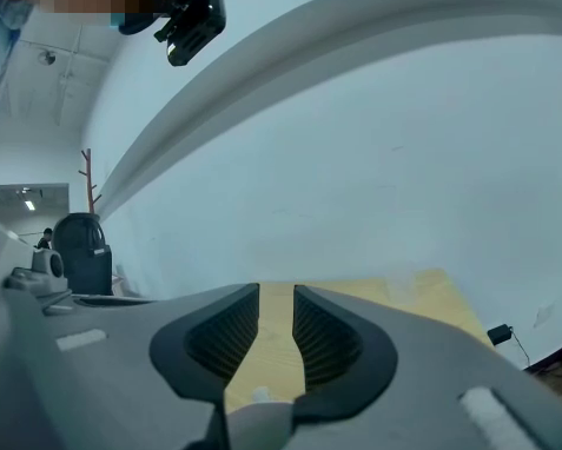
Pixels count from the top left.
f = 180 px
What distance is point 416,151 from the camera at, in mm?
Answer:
Roughly 347 mm.
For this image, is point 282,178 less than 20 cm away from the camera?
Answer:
nope
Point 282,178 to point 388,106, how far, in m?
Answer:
0.352 m or so.
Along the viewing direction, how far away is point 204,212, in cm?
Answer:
It's 68.5 cm away.
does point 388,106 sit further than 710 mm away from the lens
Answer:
nope
